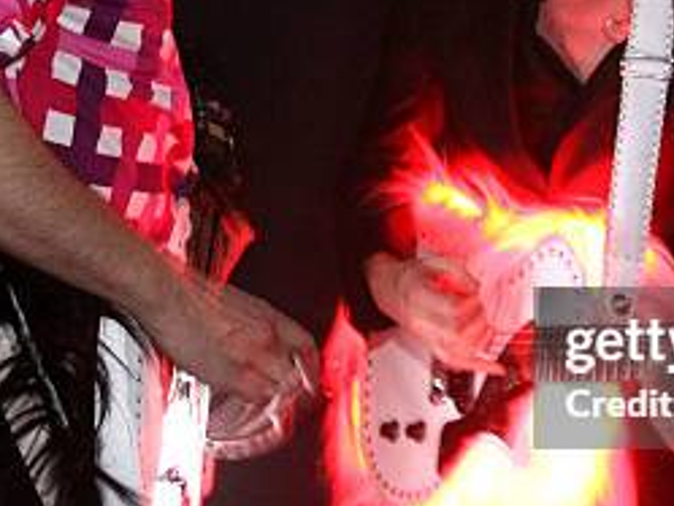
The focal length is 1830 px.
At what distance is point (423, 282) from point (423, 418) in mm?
207

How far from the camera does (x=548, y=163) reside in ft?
9.14

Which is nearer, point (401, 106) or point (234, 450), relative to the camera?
point (234, 450)

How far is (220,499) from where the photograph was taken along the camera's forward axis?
3.52 m

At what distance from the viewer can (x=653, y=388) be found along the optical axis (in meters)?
2.62

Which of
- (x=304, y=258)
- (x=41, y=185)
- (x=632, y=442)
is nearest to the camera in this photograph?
(x=41, y=185)

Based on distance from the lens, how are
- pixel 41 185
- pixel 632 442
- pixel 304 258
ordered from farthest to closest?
pixel 304 258, pixel 632 442, pixel 41 185

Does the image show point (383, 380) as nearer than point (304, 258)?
Yes

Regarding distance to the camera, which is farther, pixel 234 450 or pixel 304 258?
pixel 304 258

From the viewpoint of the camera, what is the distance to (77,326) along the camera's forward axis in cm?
171

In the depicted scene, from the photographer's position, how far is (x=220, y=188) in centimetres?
254

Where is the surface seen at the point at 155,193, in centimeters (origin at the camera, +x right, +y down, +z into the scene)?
(-18, -6, 178)

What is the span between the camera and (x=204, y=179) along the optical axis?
2474 mm

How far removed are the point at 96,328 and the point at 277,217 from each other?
1806 millimetres

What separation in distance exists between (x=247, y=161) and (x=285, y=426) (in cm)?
112

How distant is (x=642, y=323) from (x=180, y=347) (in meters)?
1.11

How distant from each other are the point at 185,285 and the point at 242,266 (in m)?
1.83

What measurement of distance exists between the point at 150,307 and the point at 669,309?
116 centimetres

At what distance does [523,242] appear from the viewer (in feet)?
9.05

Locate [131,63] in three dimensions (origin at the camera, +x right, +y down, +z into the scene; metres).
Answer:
(-0.20, -0.18, 1.74)

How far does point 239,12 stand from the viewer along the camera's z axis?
3.49 metres

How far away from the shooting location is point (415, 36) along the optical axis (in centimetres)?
294

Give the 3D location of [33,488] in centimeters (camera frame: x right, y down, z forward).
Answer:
(-27, 21, 167)
